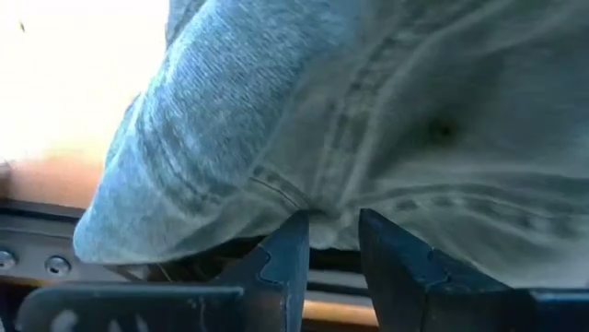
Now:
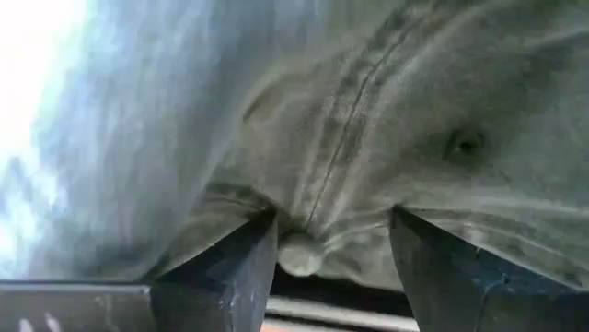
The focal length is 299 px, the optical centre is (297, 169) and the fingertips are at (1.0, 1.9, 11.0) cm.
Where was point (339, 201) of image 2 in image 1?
[349, 184]
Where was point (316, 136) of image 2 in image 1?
[331, 129]
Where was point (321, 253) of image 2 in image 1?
[336, 229]
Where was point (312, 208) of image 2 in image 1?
[328, 191]
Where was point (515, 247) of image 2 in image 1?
[487, 207]
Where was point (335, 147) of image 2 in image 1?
[346, 138]
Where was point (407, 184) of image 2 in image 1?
[401, 164]
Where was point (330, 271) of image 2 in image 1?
[344, 244]
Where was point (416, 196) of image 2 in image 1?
[409, 174]
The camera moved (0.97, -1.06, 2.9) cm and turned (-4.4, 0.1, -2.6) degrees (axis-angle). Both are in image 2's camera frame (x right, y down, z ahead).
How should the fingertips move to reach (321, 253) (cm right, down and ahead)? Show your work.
In image 1: (336, 229)
Lens distortion: small
Corrected for the turn = (336, 229) rotated by (4.4, -0.1, 2.6) degrees = (333, 207)
Parallax in y = 207 - 253 = -46 px
Pixels from centre = 207 - 169 = 38 px
Depth = (focal length * move down - pixels from centre * move ahead) / parallax = (299 * (-1.06) - 38 * 2.9) / (-46) = (-316.94 - 110.2) / (-46) = -427.14 / (-46) = 9.3 cm
Right of the camera = (x - centre x) * depth / focal length = (321 - 297) * 9.3 / 299 = 0.7 cm
Down from the camera = (y - centre y) * depth / focal length = (253 - 169) * 9.3 / 299 = 2.6 cm
Offset = (right, down, depth) - fingertips = (0.7, 2.6, 9.3) - (1.0, 1.9, 11.0) = (-0.3, 0.7, -1.7) cm
If I closed now, would that point be between the fingertips? yes
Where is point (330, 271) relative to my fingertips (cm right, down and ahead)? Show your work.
In image 1: (344, 244)
Lens distortion: small
Corrected for the turn = (344, 244) rotated by (4.4, -0.1, 2.6) degrees = (340, 222)
Parallax in y = 222 - 271 = -49 px
Pixels from centre = 222 - 169 = 53 px
Depth = (focal length * move down - pixels from centre * move ahead) / parallax = (299 * (-1.06) - 53 * 2.9) / (-49) = (-316.94 - 153.7) / (-49) = -470.64 / (-49) = 9.6 cm
Right of the camera = (x - centre x) * depth / focal length = (330 - 297) * 9.6 / 299 = 1.1 cm
Down from the camera = (y - centre y) * depth / focal length = (271 - 169) * 9.6 / 299 = 3.3 cm
Offset = (right, down, depth) - fingertips = (1.1, 3.3, 9.6) - (1.0, 1.9, 11.0) = (0.1, 1.4, -1.4) cm
If I closed now, would that point be between the fingertips? yes
